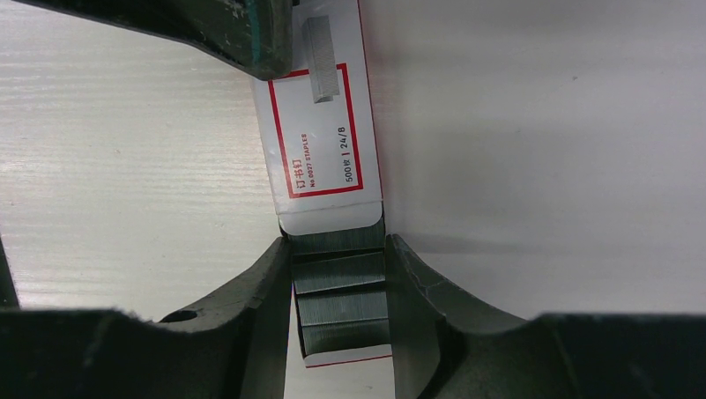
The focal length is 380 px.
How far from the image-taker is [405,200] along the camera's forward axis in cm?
14.8

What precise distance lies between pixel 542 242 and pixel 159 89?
15.8cm

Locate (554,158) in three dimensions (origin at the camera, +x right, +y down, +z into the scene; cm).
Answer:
(7.4, -1.5, 14.1)

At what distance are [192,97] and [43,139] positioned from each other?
64mm

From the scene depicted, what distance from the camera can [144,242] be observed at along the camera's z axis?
0.16 metres

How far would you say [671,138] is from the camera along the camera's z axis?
0.14 m

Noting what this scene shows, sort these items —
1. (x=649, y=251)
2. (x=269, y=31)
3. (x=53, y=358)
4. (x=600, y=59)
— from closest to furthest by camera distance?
(x=53, y=358), (x=269, y=31), (x=600, y=59), (x=649, y=251)

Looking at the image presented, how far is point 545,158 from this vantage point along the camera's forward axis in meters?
0.14

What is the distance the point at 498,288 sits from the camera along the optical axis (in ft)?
0.52

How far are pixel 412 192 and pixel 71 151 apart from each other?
0.13 meters

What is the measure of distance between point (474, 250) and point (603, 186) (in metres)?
0.05

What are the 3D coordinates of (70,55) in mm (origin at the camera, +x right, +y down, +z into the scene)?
(-103, -53, 135)

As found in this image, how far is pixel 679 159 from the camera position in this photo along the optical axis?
141mm

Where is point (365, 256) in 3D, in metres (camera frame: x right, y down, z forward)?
(0.005, 0.022, 0.148)

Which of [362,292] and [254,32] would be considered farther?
[362,292]

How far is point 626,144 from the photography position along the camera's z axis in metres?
0.14

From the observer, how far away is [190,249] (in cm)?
15.7

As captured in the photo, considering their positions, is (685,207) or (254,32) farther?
(685,207)

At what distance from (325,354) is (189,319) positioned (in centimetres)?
10.0

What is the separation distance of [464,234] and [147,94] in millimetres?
132

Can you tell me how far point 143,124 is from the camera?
0.14 meters

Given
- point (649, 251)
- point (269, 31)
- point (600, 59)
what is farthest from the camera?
point (649, 251)
